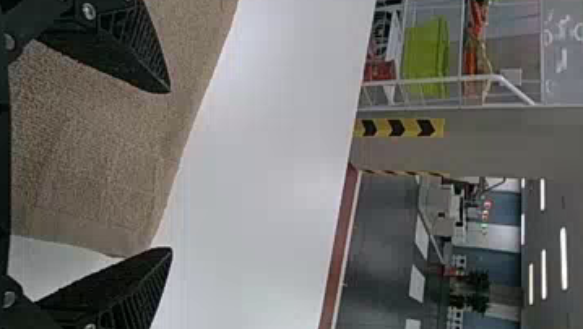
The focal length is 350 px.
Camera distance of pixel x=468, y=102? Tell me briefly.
About 1.72 m.

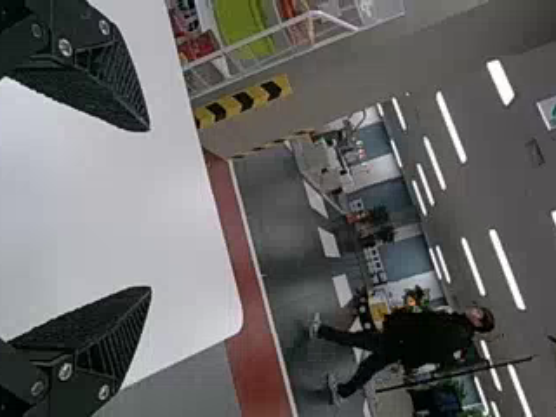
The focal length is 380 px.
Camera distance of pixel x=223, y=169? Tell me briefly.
About 3.13 m.

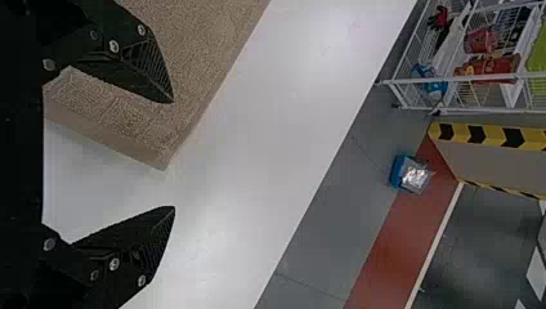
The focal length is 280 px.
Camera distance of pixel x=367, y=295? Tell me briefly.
About 1.95 m.

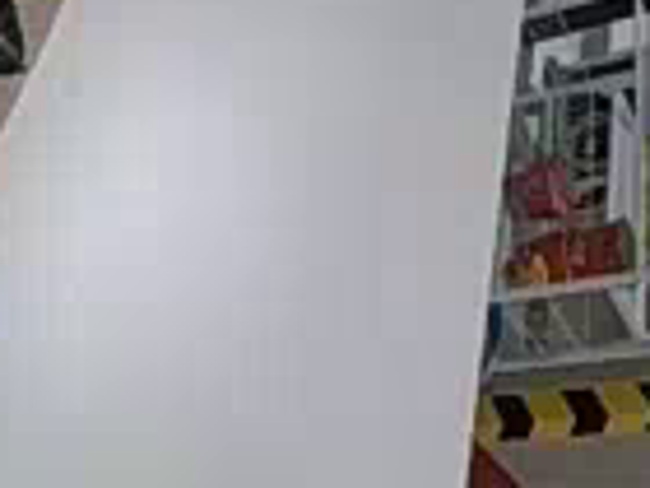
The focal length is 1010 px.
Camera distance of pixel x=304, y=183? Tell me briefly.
About 0.51 m.

